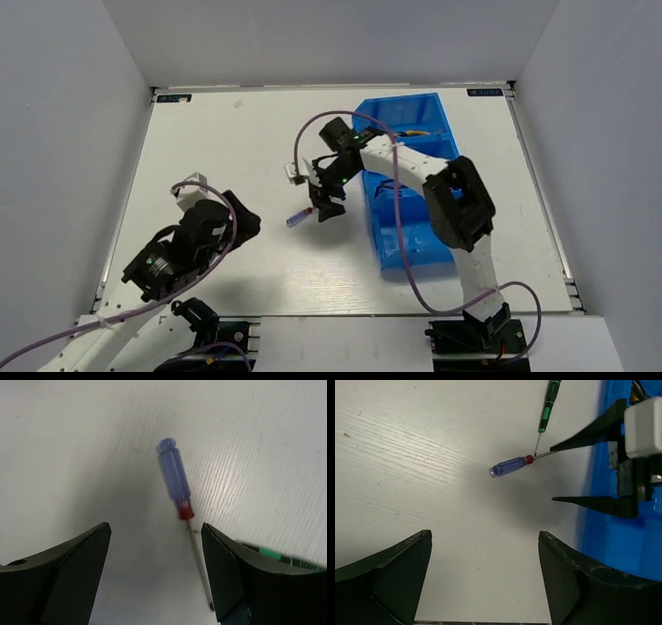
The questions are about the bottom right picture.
### In order to align with the green-handled screwdriver at (548, 402), should the arm translate left or right?
Right.

### The green-handled screwdriver at (548, 402) — how far ahead of the fingertips along the approach axis, in cm? Round it. Say it as you would aloud.
Twenty-nine centimetres.

